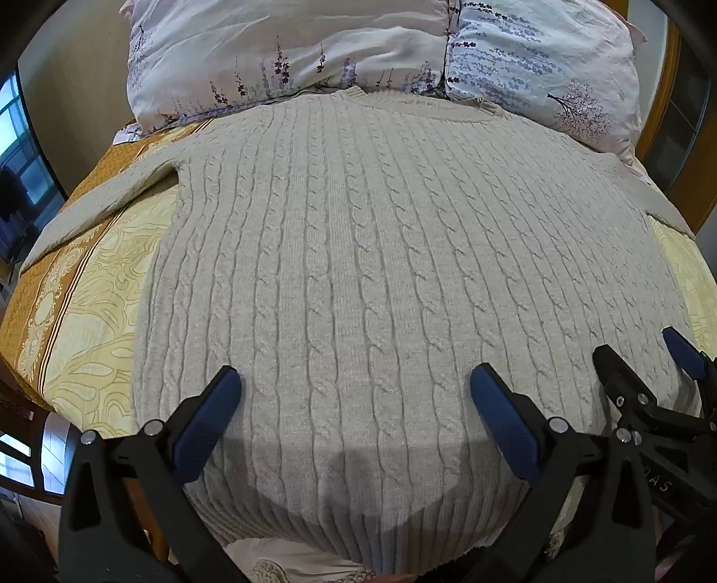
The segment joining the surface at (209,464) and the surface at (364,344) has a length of 3.4in.
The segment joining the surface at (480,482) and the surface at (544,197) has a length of 8.6in.
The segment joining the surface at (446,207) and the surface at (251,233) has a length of 4.9in.
